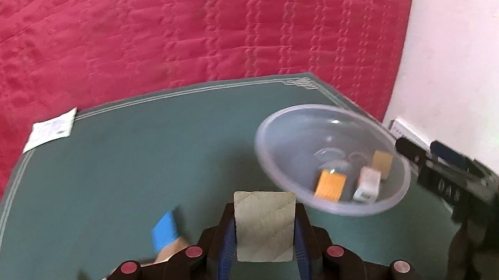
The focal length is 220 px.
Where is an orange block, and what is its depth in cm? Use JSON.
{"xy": [329, 185], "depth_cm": 24.6}
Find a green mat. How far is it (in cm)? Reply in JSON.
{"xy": [121, 179], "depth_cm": 25.8}
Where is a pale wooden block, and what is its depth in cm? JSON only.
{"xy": [264, 226], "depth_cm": 10.4}
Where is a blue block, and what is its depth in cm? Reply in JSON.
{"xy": [164, 231], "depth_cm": 19.2}
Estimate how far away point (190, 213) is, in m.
0.23
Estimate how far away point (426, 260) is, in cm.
19.1
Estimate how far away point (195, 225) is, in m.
0.22
